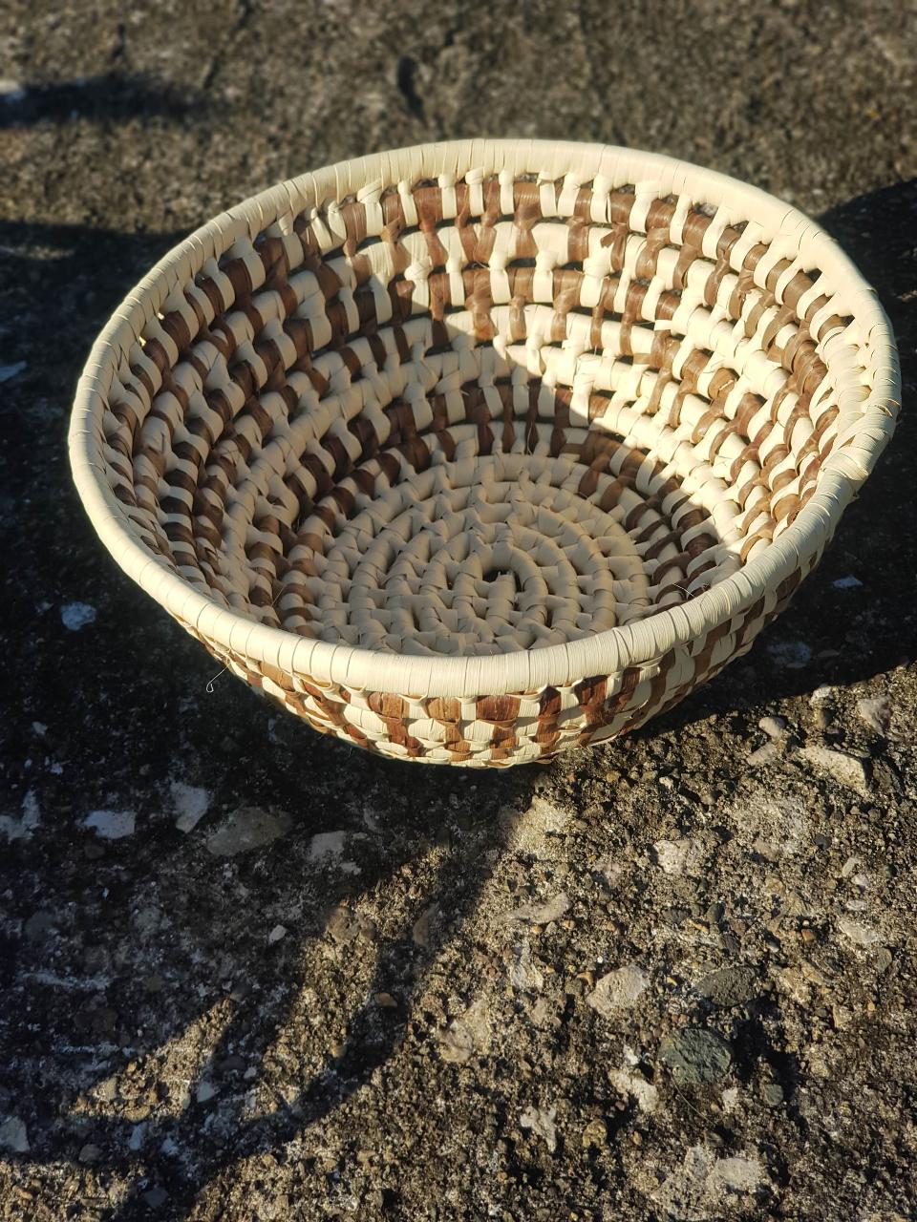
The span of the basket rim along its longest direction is 0.21 metres.
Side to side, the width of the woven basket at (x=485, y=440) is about 0.24 metres.
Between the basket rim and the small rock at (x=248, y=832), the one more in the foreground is the basket rim.
